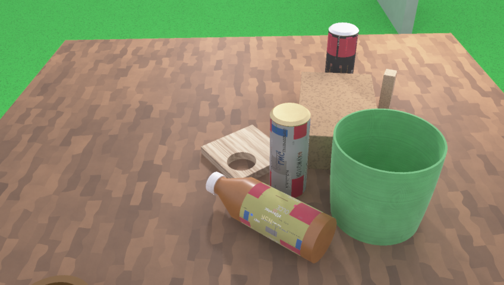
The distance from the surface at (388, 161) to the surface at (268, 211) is 0.202 m.
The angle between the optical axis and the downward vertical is 53°.
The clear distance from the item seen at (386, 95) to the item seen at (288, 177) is 0.245 m.
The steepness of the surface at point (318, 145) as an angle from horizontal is 90°.
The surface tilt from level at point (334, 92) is 0°.
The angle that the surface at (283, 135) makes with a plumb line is 0°.
